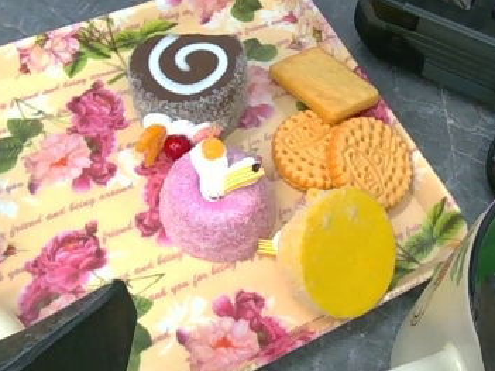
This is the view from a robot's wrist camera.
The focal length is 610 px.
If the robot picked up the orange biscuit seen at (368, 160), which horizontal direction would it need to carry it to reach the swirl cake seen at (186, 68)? left
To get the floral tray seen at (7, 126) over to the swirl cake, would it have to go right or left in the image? right
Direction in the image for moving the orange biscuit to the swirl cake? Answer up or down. up
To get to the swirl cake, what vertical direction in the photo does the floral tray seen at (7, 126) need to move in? up
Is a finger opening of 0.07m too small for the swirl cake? no
